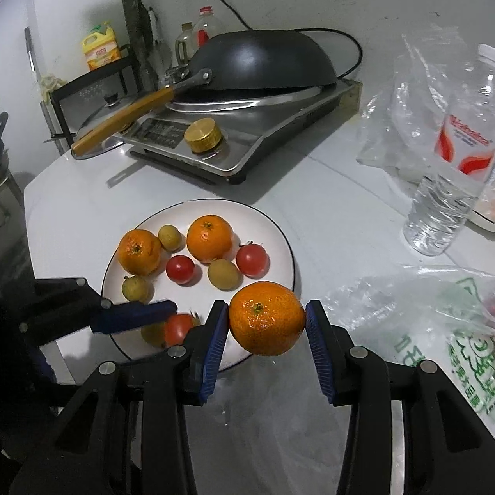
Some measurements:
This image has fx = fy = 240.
(1) depth check: the orange mandarin at x=266, y=319 vs the black wok at x=262, y=62, which is farther
Solution: the black wok
(2) How wide is the orange mandarin at x=266, y=319 from the gripper's point of view? No need to be exact.
Solution: 37 mm
